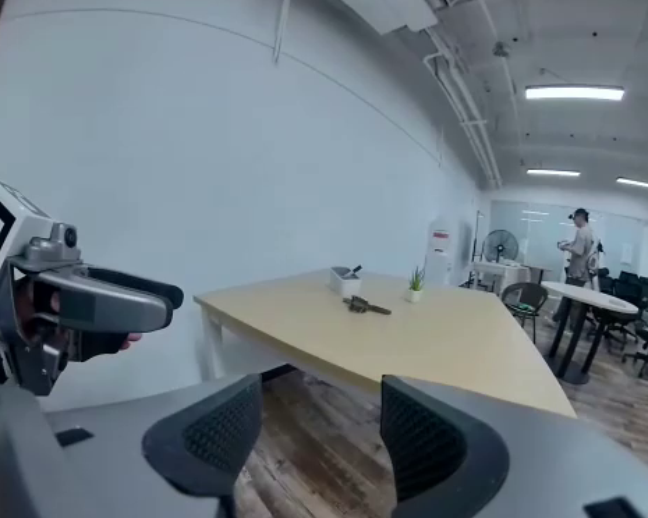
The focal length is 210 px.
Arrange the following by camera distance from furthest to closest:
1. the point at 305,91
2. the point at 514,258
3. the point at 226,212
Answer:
the point at 514,258
the point at 305,91
the point at 226,212

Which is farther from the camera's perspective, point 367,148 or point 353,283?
point 367,148

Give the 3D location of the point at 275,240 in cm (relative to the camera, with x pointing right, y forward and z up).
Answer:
(-28.4, 120.7, 11.1)

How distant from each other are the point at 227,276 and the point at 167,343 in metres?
0.466

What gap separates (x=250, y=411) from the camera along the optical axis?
0.077 m

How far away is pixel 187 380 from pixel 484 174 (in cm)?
656.7

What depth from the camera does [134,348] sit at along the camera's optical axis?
2.431 feet

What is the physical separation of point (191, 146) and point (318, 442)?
1.571 meters

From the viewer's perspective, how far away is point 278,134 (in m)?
1.129

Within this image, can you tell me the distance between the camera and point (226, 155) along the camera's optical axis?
0.960 meters

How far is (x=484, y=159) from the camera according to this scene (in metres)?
3.345

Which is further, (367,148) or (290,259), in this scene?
(367,148)

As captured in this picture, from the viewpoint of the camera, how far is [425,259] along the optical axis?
277.3cm

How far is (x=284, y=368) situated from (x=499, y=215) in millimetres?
5600

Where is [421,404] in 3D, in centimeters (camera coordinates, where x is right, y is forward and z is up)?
(3.5, 6.2, -5.1)

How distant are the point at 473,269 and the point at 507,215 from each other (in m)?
2.349

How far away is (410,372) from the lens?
33.8 cm

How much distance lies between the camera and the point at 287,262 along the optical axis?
50.52 inches

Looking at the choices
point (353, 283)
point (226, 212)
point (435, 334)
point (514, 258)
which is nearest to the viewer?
point (435, 334)

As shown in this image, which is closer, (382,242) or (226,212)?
(226,212)

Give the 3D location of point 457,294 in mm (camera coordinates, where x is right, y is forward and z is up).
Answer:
(645, 911, -164)

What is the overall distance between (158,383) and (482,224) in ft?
20.105

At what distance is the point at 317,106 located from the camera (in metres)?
1.281
